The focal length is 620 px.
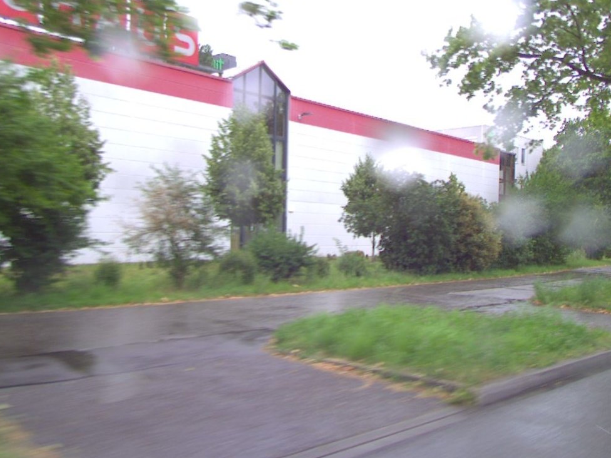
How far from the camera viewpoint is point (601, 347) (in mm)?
8568

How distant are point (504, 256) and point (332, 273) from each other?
34.1 ft

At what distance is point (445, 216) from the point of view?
20.6 meters

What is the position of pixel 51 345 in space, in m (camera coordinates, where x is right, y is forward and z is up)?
(-3.32, 8.03, -1.46)

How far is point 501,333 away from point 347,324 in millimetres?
2189

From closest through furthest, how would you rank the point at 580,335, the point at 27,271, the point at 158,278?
the point at 580,335
the point at 27,271
the point at 158,278

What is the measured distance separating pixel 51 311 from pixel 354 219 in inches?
478

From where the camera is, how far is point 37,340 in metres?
8.32

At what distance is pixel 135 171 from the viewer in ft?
90.9

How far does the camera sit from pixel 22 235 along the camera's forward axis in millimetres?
12070

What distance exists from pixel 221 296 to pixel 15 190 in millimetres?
4875

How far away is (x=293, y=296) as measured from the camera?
46.9ft

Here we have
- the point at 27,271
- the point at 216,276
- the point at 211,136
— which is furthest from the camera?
the point at 211,136

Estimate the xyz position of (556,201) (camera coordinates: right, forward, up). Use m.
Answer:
(12.42, 30.95, 1.32)

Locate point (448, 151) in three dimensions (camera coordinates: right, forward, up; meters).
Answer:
(11.01, 48.10, 5.74)

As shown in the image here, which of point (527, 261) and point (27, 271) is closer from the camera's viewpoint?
point (27, 271)

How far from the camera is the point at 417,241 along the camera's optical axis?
20.9 metres

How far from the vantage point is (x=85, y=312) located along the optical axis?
11.1m

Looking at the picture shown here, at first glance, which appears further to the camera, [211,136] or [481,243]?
[211,136]

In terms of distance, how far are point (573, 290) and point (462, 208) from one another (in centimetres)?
833

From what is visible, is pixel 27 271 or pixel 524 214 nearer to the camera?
pixel 27 271

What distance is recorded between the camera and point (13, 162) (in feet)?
31.6

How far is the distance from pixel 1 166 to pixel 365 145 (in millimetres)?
32027
